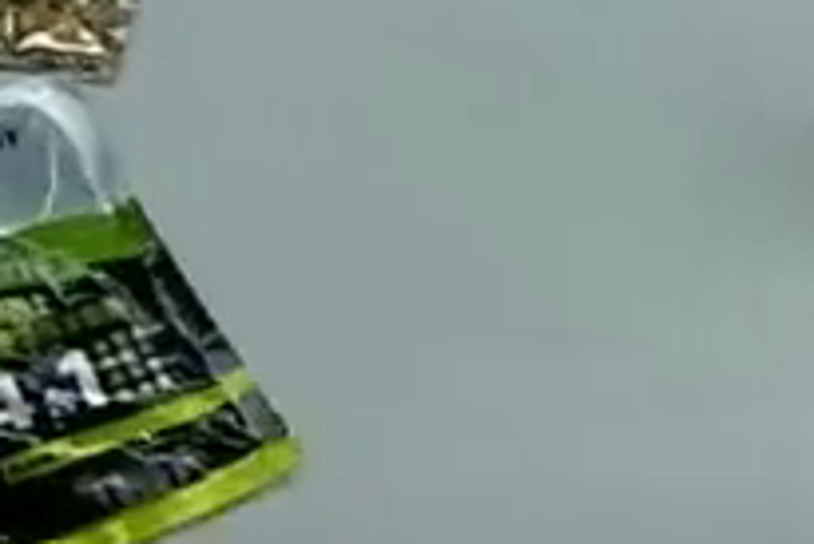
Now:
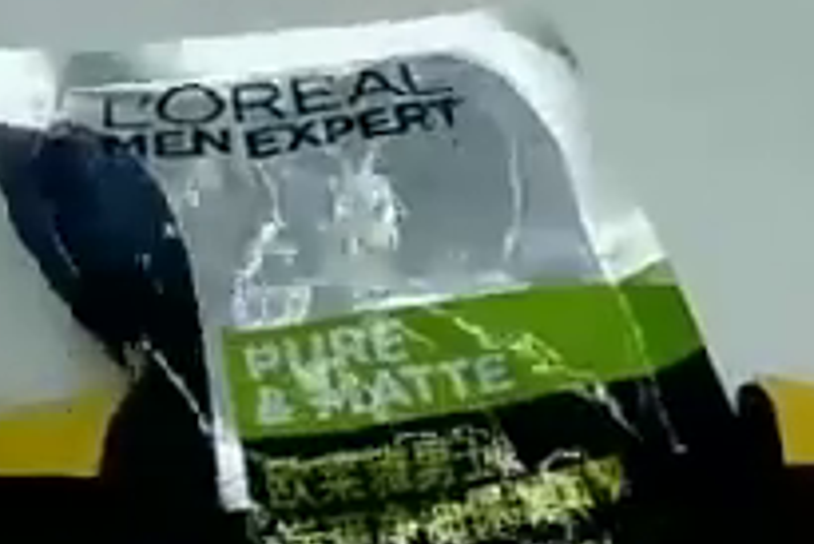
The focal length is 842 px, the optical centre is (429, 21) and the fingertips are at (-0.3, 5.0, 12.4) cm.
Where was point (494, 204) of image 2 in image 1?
[38, 186]
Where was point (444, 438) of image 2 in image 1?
[26, 299]
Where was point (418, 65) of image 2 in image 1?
[0, 112]
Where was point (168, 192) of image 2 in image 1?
out of view
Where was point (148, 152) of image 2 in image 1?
out of view
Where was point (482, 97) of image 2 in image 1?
[34, 128]
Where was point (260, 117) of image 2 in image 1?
out of view
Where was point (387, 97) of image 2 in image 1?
out of view
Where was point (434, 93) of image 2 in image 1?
[6, 127]
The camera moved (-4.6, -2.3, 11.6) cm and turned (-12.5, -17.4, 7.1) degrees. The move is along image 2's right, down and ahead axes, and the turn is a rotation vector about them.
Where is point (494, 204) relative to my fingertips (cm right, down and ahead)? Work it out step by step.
In image 1: (38, 186)
Lens distortion: too large to triangulate
Estimated depth ~ 13.0 cm
Right of the camera = (x - centre x) * depth / focal length = (494 - 429) * 13.0 / 842 = 1.0 cm
Down from the camera = (y - centre y) * depth / focal length = (204 - 21) * 13.0 / 842 = 2.8 cm
Offset = (right, down, depth) - fingertips = (1.0, 2.8, 13.0) - (-0.3, 5.0, 12.4) = (1.3, -2.2, 0.6) cm
Would closing now pinch that exact spot? no
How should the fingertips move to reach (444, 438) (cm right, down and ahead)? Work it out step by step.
In image 1: (26, 299)
Lens distortion: too large to triangulate
Estimated depth ~ 10.4 cm
Right of the camera ~ 0.2 cm
Down from the camera ~ 5.6 cm
Offset = (right, down, depth) - fingertips = (0.2, 5.6, 10.4) - (-0.3, 5.0, 12.4) = (0.5, 0.6, -2.0) cm
Would closing now pinch that exact spot? yes
